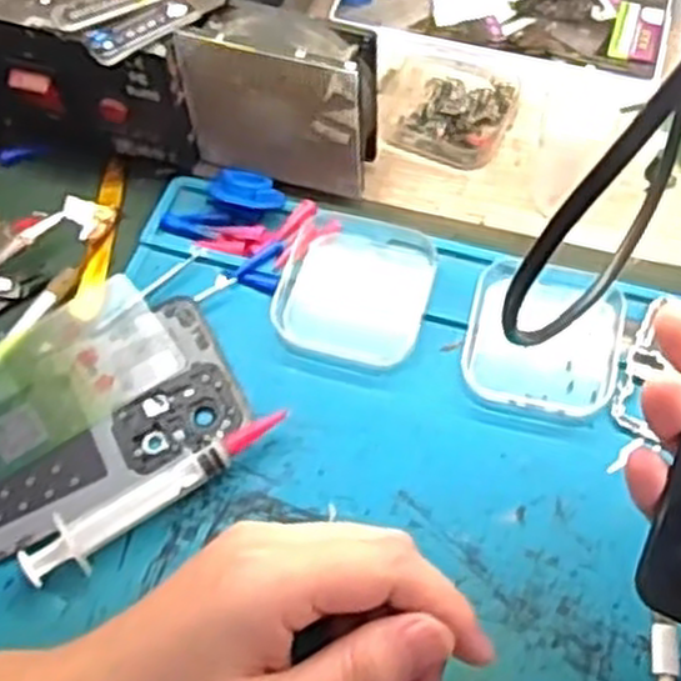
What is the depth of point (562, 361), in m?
0.40
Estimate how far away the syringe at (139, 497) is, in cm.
37.1
